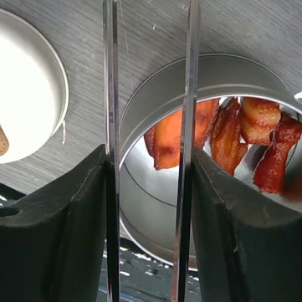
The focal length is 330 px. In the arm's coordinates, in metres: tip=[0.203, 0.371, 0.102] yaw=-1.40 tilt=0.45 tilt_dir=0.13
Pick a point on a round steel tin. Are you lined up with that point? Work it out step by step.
Round steel tin: at (141, 210)
Going straight down, the gripper lands at: (149, 125)
Error right in the picture ≈ -0.007 m
Error up in the picture ≈ -0.091 m
Picture right, in the arm's axes = (cos(yaw), sin(yaw)) = (cos(-1.40), sin(-1.40)) = (0.170, -0.985)
Picture up, in the arm's axes = (-sin(yaw), cos(yaw)) = (0.985, 0.170)
Move = error right * picture right + error up * picture up = -0.007 * (0.170, -0.985) + (-0.091) * (0.985, 0.170) = (-0.091, -0.009) m
Goal = tip + move = (0.203, 0.371) + (-0.091, -0.009) = (0.112, 0.362) m
Distance to move = sqrt((-0.091)^2 + (-0.009)^2) = 0.091 m
Lined up (within 0.02 m)? 0.091 >= 0.02, so no
